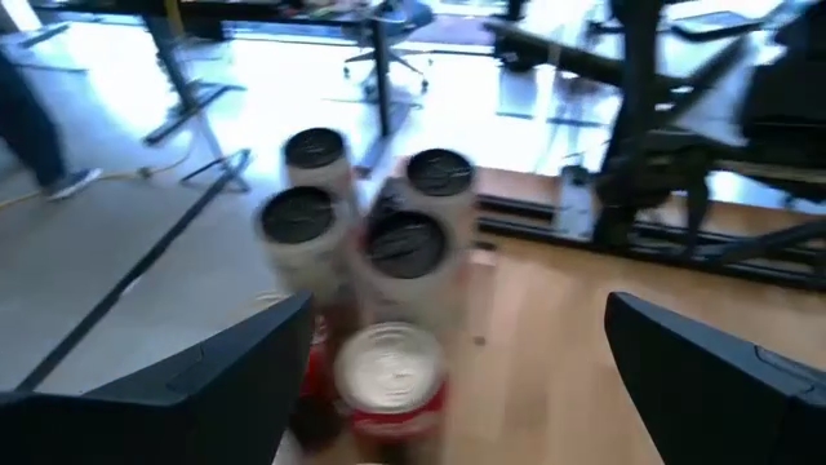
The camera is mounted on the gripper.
How far apart sideways are the gripper tips and the can at column 391, row 372, and in what direction? Reply in plain English.
=> Compared with the fingertips, the can at column 391, row 372 sits off to the side by 2.4 centimeters left.
By how much should the gripper move forward to bring its tips level with the can at column 391, row 372? Reply in plain English.
=> The along-axis distance from the fingertips to the can at column 391, row 372 works out to 8.5 centimeters.
by how far is the can at column 391, row 372 above or below the gripper axis in the wrist cam image
Reply in plain English.
=> In the wrist camera image, the vertical offset of the can at column 391, row 372 from the gripper's pointing line is 8.6 centimeters down.
